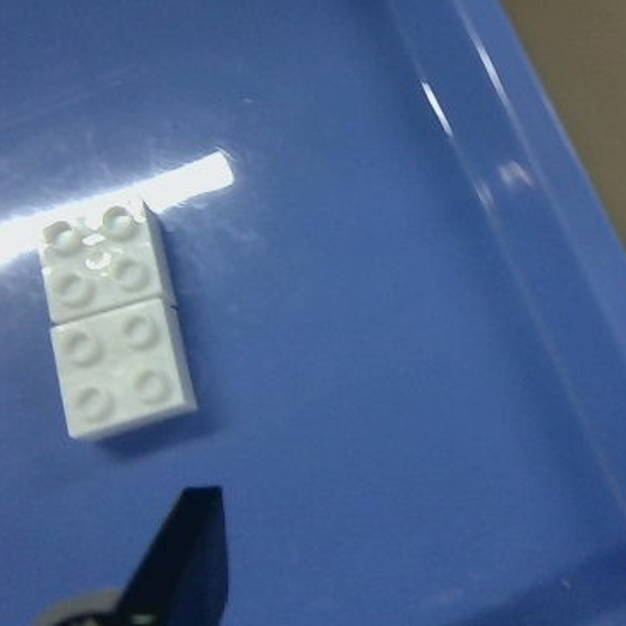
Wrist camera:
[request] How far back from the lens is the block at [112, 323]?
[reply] 22.7cm
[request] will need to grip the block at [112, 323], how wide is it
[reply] 3.4cm
